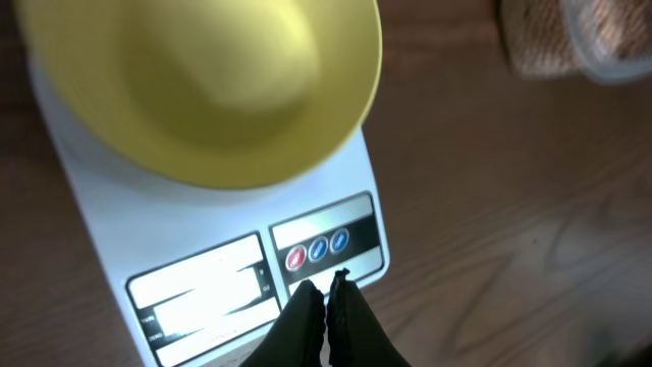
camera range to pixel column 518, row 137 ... 29.5 cm.
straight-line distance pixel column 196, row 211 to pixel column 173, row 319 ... 5.6 cm.
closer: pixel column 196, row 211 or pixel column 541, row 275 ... Pixel column 196, row 211.
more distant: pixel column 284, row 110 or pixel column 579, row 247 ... Pixel column 579, row 247.
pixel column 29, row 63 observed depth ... 15.8 cm.
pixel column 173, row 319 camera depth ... 16.7 cm.
